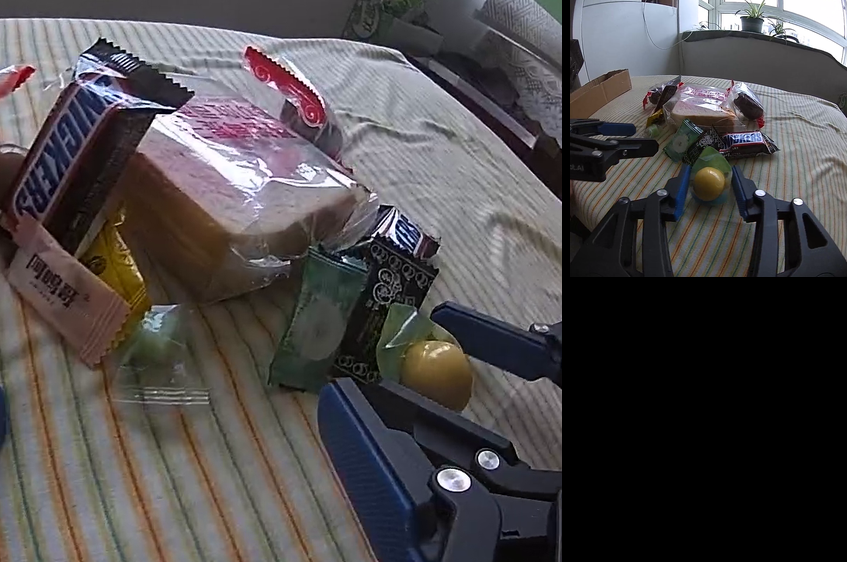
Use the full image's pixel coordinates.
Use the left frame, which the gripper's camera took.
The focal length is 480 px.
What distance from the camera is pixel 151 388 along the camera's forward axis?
0.128 m

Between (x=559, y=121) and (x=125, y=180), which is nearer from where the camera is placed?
(x=125, y=180)

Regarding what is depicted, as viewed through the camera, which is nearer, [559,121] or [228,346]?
[228,346]

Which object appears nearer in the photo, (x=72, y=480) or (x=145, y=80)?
(x=72, y=480)

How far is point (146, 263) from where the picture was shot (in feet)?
0.516

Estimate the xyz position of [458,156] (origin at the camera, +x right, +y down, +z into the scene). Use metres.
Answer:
(0.150, -0.098, 0.367)

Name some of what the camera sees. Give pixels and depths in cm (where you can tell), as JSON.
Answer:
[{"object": "pink sachet", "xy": [67, 299], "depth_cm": 12.5}, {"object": "small green wrapped sweet", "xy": [161, 353], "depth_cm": 13.4}, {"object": "clear bag", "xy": [234, 198]}]

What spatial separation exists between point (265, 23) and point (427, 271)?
31.87 inches

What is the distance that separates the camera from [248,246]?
0.141 m

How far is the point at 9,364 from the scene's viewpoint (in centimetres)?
11.3

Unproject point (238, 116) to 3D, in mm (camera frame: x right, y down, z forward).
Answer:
(-15, -64, 179)

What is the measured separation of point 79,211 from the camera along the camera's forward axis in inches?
5.18

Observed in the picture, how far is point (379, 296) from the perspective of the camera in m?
0.162

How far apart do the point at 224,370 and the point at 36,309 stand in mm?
59

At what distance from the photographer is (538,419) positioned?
191mm

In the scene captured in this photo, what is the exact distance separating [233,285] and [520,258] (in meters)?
0.224

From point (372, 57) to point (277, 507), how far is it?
45.4 cm

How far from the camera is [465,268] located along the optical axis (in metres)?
0.244
